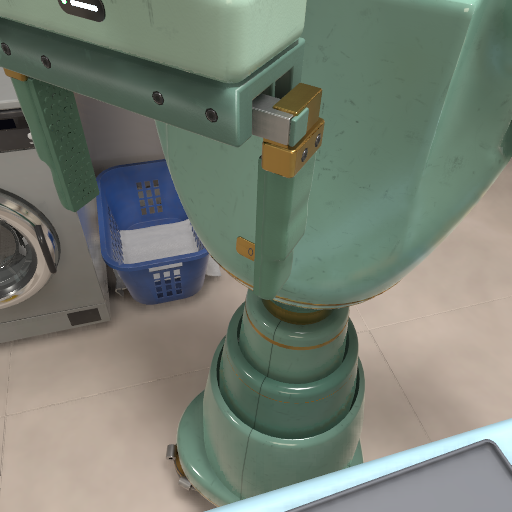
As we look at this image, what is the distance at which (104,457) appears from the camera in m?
1.33

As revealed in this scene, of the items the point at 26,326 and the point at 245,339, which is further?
the point at 26,326

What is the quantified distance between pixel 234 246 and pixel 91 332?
4.101ft

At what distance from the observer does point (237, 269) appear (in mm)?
561

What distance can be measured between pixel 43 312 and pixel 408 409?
120.4cm

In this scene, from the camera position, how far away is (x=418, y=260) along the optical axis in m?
0.49

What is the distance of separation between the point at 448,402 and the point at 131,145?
150.1 centimetres

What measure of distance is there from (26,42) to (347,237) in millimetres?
354

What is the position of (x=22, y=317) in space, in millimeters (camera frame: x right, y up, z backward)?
(-753, -198, -1512)

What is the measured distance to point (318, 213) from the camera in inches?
18.24

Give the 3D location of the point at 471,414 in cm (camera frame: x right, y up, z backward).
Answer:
(66.9, -49.2, -145.5)

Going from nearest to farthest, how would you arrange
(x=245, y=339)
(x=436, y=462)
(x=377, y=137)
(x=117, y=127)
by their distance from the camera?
(x=377, y=137), (x=436, y=462), (x=245, y=339), (x=117, y=127)

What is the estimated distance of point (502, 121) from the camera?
37.1 centimetres

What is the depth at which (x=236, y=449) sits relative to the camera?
0.90m

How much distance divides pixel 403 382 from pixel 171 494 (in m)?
0.79

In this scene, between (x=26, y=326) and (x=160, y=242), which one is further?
(x=160, y=242)

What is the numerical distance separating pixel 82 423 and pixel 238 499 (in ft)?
2.00

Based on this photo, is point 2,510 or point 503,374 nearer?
point 2,510

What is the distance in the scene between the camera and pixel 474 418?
144.6cm

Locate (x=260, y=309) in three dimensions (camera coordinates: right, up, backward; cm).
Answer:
(0.7, -8.6, -75.0)

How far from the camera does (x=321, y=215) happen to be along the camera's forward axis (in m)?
0.46

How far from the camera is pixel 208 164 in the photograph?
1.660 ft

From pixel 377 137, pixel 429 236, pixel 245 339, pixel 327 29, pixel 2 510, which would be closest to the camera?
pixel 327 29
